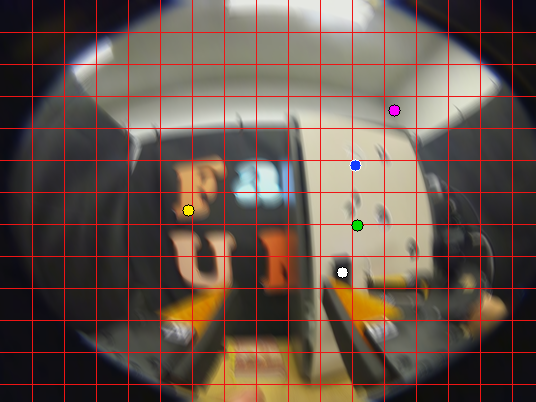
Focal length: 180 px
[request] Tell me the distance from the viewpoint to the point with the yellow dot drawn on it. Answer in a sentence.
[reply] The camera is 76.8 centimetres from the point with the yellow dot drawn on it.
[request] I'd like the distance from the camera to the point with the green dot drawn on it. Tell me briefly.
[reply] Depth: 31.2 centimetres.
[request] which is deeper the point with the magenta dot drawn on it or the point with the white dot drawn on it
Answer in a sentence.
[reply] The more distant is the point with the magenta dot drawn on it.
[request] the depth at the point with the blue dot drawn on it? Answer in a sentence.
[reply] It's roughly 35.2 centimetres from the lens.
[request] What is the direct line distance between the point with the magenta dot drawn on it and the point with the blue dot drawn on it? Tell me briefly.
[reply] Approximately 203.2 centimetres.
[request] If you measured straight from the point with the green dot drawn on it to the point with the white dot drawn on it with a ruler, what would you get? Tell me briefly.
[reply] 10.7 centimetres or so.
